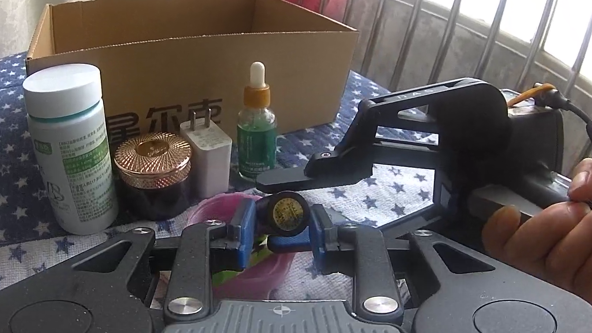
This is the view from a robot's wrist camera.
Which is nearer in depth, the white pill bottle @ (69,146) or the gold-lidded jar?
the white pill bottle

How far is the black lipstick tube @ (285,212) from the white pill bottle @ (69,146)? Roughly is fine. Don't use digits.
one hundred twenty-six millimetres

How far is the green dropper bottle @ (257,129) from me, looking through this camera? Roughly is fine. Don't use digits.
two hundred fifty-three millimetres

is the green dropper bottle @ (257,129) over 50 millimetres wide
Yes or no?
no

Which has the lower depth value, the pink lid or the open cardboard box?
the pink lid

Depth-wise, the white charger or the black lipstick tube: which comes first?
the black lipstick tube

